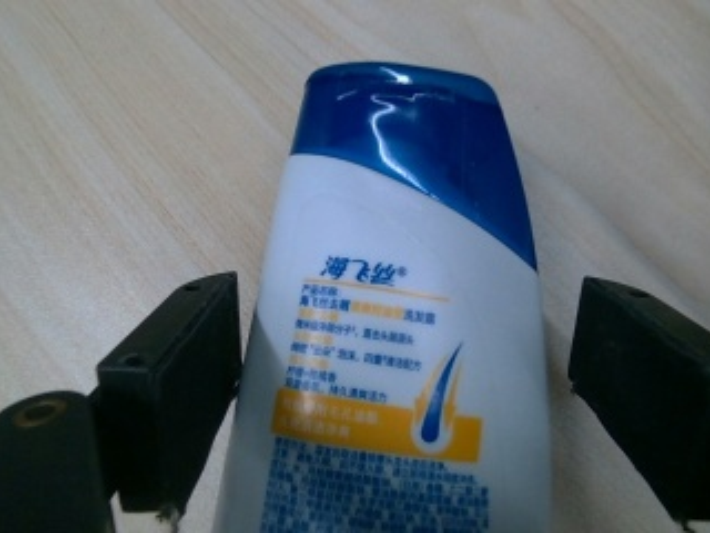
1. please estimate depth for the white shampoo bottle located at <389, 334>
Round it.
9 centimetres.
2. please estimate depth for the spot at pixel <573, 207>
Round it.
12 centimetres.
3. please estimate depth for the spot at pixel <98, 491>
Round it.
5 centimetres.
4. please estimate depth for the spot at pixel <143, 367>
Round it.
6 centimetres.
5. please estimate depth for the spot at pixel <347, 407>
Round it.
8 centimetres.
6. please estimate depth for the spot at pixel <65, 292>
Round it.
12 centimetres.
